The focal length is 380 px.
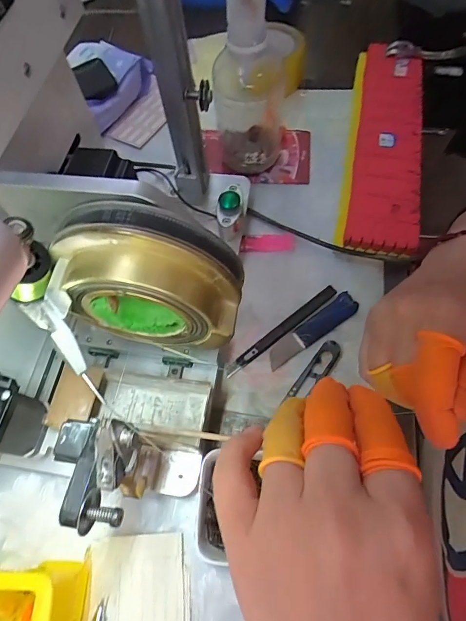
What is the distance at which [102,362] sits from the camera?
1.178 feet

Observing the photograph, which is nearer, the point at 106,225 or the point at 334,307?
the point at 106,225

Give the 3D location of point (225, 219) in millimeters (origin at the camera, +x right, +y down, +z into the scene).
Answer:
(-7, -95, 392)

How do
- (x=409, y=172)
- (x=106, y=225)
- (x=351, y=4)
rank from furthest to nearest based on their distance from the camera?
(x=351, y=4)
(x=409, y=172)
(x=106, y=225)

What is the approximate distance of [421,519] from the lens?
0.394 ft

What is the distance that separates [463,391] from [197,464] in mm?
213

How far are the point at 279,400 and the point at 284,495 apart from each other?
0.22 meters

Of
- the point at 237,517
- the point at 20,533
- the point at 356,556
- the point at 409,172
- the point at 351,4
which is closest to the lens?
the point at 356,556

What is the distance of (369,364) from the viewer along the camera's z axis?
209 mm

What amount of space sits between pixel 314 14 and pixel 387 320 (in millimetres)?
601

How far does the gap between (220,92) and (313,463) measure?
16.15 inches

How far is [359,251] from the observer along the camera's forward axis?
0.40 meters

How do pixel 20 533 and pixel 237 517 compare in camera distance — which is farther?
pixel 20 533

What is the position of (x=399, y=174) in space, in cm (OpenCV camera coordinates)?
(18.8, -15.3, 42.6)

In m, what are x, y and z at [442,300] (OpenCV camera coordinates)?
(0.100, -0.005, 0.179)

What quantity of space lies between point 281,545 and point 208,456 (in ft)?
0.62

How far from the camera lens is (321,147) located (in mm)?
496

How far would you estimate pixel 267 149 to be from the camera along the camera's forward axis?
1.530 ft

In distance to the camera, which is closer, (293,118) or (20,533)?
(20,533)

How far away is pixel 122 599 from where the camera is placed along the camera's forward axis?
28.9 cm

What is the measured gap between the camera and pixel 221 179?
446 millimetres

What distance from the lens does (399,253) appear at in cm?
39.5

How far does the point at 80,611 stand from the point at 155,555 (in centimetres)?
6.8
